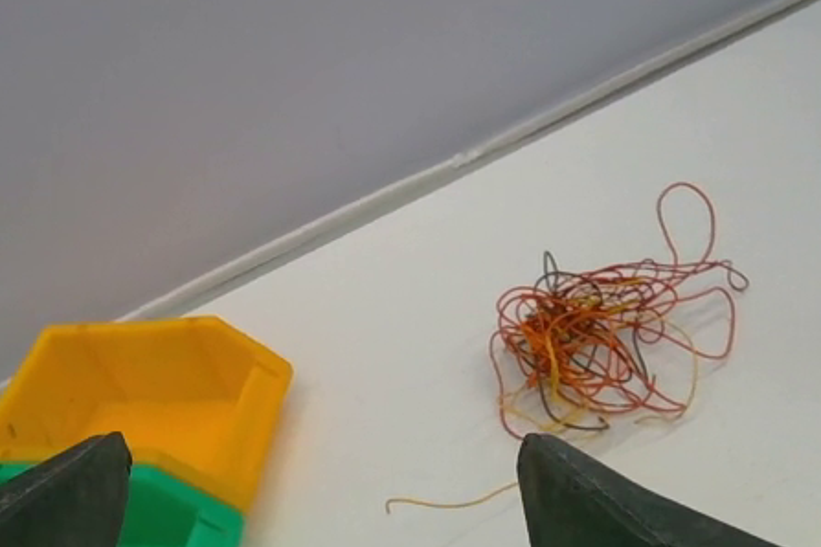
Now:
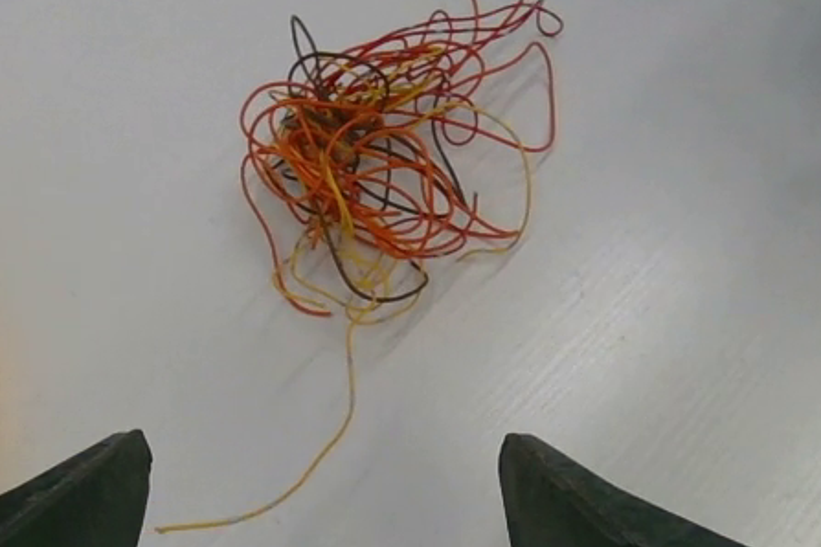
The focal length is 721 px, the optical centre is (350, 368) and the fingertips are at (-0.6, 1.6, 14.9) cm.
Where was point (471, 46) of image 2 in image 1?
[668, 283]
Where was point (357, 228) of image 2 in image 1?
[562, 383]
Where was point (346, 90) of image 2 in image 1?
[573, 298]
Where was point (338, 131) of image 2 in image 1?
[560, 319]
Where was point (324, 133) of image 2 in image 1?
[551, 319]
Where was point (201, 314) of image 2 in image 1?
[442, 424]
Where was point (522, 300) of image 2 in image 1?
[681, 455]
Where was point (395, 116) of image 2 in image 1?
[607, 321]
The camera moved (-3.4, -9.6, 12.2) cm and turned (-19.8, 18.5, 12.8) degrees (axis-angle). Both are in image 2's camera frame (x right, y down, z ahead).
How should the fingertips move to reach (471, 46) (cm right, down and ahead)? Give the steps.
Match in image 1: (668, 283)
Lens distortion: small
With the camera's turn undone = (668, 283) rotated by (19.8, -18.5, -12.8) degrees = (382, -21)
Disparity in x = 382 - 471 = -89 px
Pixels from centre = 382 - 350 = 32 px
Depth = (focal length * move right - pixels from centre * move ahead) / disparity = (721 * (-3.4) - 32 * 12.2) / (-89) = (-2451.4 - 390.4) / (-89) = -2841.8 / (-89) = 31.9 cm
Right of the camera = (x - centre x) * depth / focal length = (471 - 350) * 31.9 / 721 = 5.4 cm
Down from the camera = (y - centre y) * depth / focal length = (46 - 368) * 31.9 / 721 = -14.2 cm
From the fingertips = (right, down, depth) - fingertips = (5.4, -14.2, 31.9) - (-0.6, 1.6, 14.9) = (6.0, -15.8, 17.0) cm
If I closed now, would that point be between the fingertips? no
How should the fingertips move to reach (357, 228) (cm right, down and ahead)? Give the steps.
Match in image 1: (562, 383)
Lens distortion: small
With the camera's turn undone = (562, 383) rotated by (19.8, -18.5, -12.8) degrees = (298, 107)
Disparity in y = 107 - 228 = -121 px
Pixels from centre = 107 - 368 = -261 px
Depth = (focal length * move down - pixels from centre * move ahead) / disparity = (721 * (-9.6) - (-261) * 12.2) / (-121) = (-6921.6 - (-3184.2)) / (-121) = -3737.4 / (-121) = 30.9 cm
Right of the camera = (x - centre x) * depth / focal length = (357 - 350) * 30.9 / 721 = 0.3 cm
Down from the camera = (y - centre y) * depth / focal length = (228 - 368) * 30.9 / 721 = -6.0 cm
From the fingertips = (right, down, depth) - fingertips = (0.3, -6.0, 30.9) - (-0.6, 1.6, 14.9) = (0.9, -7.6, 16.0) cm
If I closed now, would that point be between the fingertips? no
